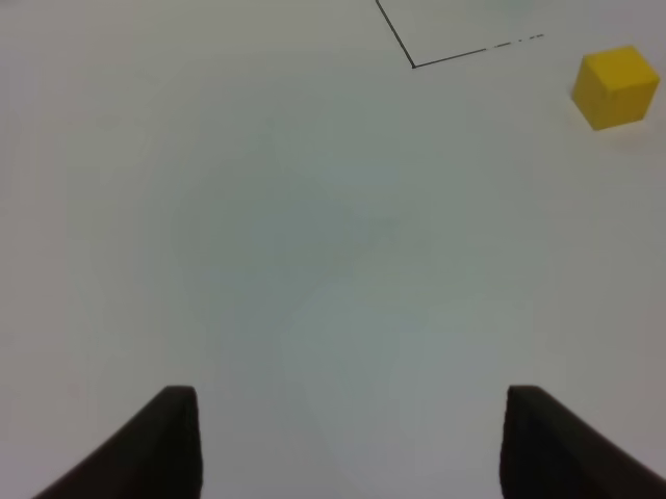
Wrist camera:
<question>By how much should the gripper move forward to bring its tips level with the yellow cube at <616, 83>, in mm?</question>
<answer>Around 366 mm to go.</answer>
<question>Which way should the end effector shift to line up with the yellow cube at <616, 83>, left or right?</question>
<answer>Right.</answer>
